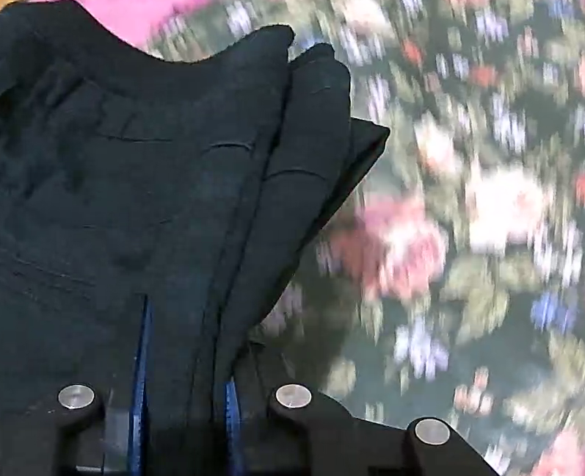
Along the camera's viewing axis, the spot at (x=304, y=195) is 4.6 inches out.
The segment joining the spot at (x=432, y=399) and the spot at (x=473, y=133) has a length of 6.4 inches.
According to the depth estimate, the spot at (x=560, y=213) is 8.8 inches from the camera.
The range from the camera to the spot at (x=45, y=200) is 6.2 inches.
